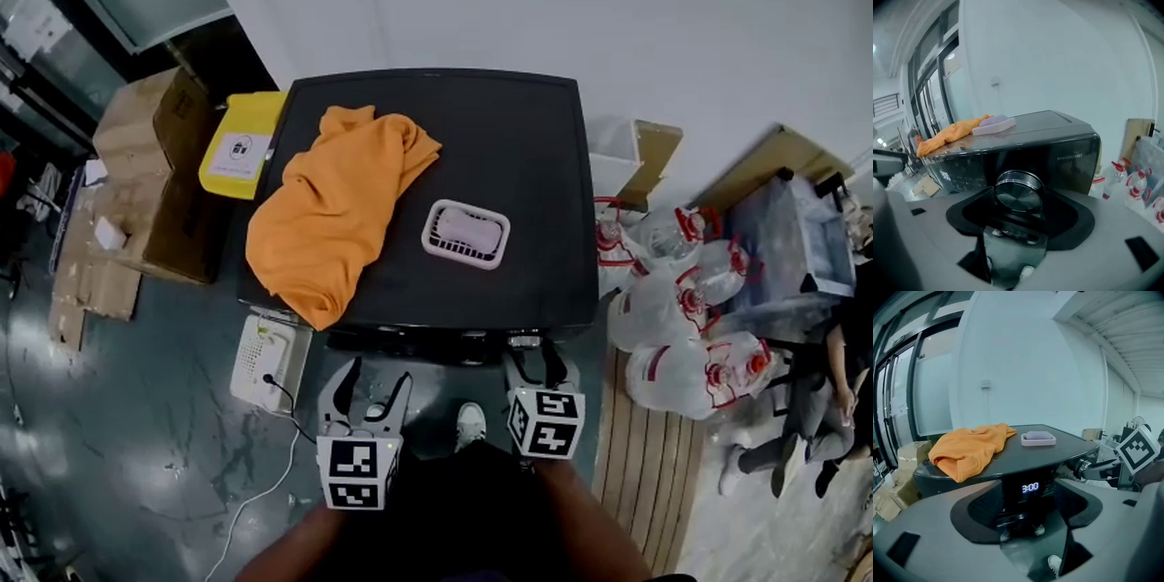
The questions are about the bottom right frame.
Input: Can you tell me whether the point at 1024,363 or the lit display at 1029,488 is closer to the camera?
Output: lit display at 1029,488
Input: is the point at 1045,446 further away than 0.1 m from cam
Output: yes
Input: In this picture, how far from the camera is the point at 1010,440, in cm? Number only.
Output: 34
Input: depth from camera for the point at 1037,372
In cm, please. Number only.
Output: 81
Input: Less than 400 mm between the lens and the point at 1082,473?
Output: yes
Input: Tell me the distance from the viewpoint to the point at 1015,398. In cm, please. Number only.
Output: 86
